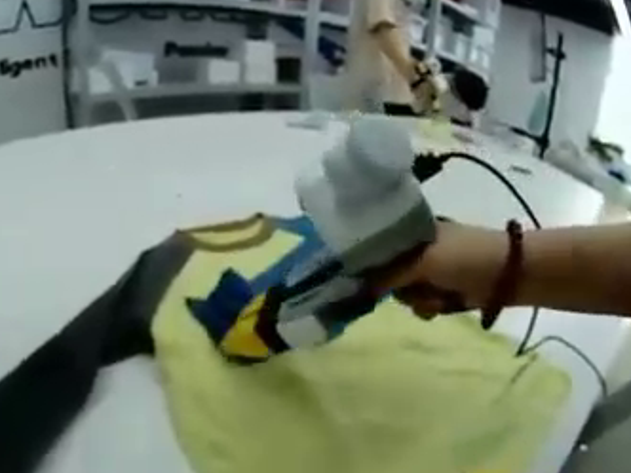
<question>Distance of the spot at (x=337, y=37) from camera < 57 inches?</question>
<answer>No.</answer>
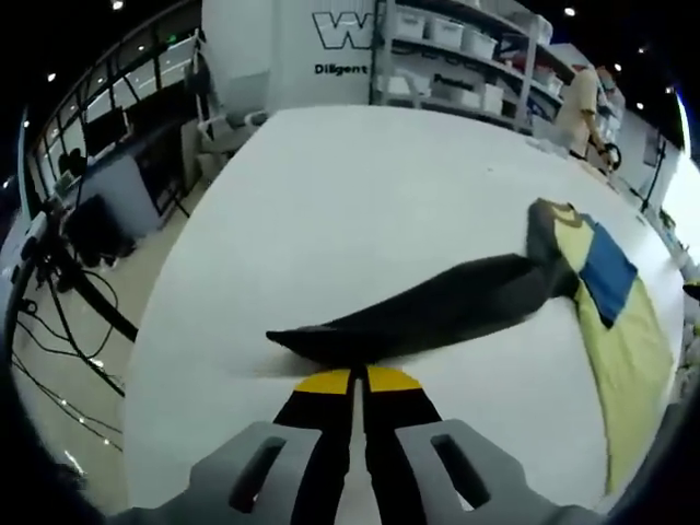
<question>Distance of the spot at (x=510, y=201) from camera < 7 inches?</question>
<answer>No.</answer>
